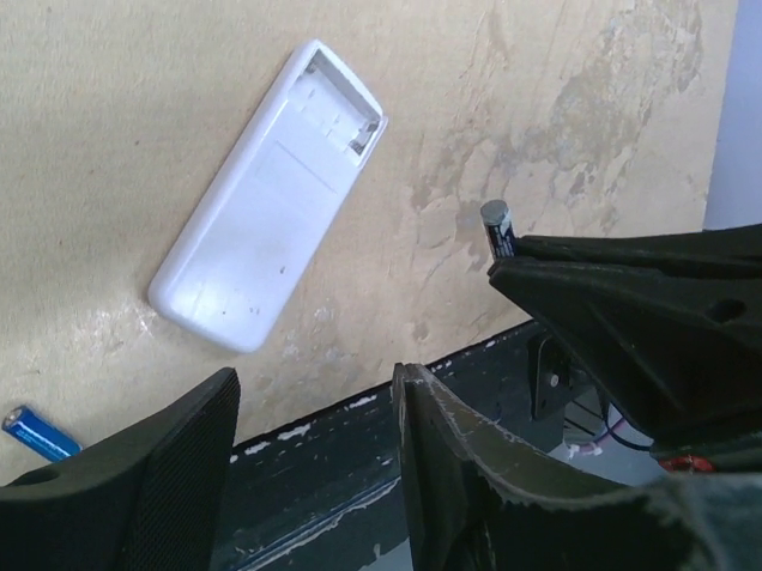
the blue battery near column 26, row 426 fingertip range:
114 millimeters
